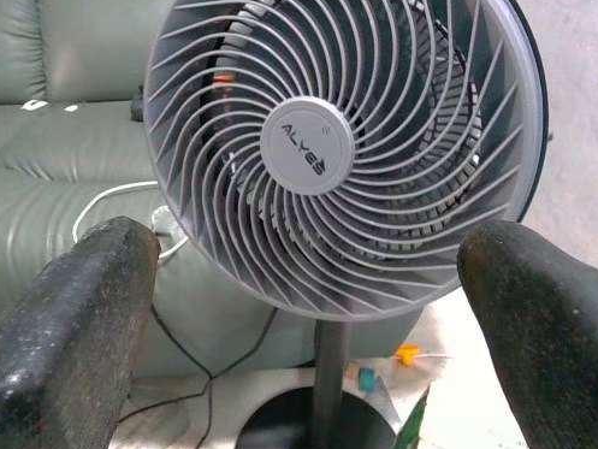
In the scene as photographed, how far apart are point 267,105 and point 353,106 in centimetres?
5.3

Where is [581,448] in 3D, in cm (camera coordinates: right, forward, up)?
(3.8, 6.7, -3.0)

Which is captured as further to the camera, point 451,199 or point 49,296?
point 451,199

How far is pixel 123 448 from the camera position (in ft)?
2.744

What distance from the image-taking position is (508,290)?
8.4 cm

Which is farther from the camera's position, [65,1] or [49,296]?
[65,1]

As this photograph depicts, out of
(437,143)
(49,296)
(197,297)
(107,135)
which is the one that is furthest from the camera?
(107,135)

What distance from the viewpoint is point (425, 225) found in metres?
0.275

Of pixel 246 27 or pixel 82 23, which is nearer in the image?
pixel 246 27

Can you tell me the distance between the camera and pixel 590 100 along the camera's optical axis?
860mm

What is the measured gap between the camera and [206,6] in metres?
0.282

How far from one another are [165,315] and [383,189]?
1.479 feet

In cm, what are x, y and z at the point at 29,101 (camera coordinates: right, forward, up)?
(-54.3, 95.9, 24.7)

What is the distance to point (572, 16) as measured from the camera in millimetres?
902

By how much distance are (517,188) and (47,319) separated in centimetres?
23.4

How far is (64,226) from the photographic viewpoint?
63.5cm

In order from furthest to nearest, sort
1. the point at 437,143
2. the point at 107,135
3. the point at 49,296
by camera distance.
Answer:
the point at 107,135 > the point at 437,143 > the point at 49,296

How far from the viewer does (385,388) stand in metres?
0.919

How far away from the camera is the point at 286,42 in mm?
269

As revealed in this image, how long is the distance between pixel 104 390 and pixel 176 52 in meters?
0.267

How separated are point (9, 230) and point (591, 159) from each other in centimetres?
93.0

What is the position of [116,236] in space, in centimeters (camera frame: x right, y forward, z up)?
(-3.3, 8.7, -0.2)

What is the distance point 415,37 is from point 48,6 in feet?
3.087
